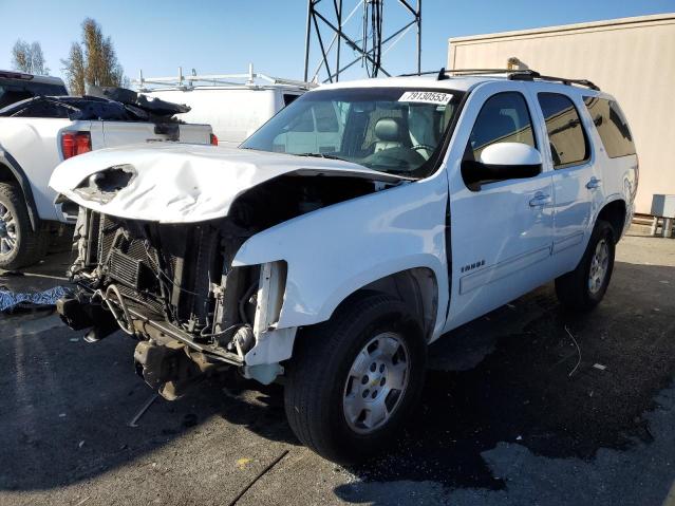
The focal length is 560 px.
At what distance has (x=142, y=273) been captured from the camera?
2921 millimetres

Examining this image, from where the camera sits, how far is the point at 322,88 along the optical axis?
4306 mm

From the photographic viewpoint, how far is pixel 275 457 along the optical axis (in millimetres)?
2933

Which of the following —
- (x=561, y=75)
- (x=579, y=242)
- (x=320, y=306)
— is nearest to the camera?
(x=320, y=306)

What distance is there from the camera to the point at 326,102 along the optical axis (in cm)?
405

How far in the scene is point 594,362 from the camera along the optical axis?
418cm

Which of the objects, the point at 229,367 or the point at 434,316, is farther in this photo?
the point at 434,316

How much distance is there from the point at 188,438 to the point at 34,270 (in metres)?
4.00

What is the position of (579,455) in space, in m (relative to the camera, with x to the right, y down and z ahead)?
(1.30, 1.09, 3.00)

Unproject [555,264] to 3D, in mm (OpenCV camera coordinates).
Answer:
(1705, 91, 4373)

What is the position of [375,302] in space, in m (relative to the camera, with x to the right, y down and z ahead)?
(0.18, 0.24, 2.71)

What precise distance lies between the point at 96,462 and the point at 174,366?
777 mm

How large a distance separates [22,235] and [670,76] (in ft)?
32.9

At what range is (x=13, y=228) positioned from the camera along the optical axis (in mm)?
5953

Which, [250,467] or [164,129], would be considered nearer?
[250,467]

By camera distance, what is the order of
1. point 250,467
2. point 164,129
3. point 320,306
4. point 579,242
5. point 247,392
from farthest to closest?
point 164,129, point 579,242, point 247,392, point 250,467, point 320,306

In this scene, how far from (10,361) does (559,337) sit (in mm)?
4212

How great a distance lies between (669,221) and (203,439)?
9304 mm

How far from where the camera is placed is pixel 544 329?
4.84 metres

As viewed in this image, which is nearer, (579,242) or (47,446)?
(47,446)

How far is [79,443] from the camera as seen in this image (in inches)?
118

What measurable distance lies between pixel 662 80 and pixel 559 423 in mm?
8528

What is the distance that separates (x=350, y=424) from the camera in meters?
2.75
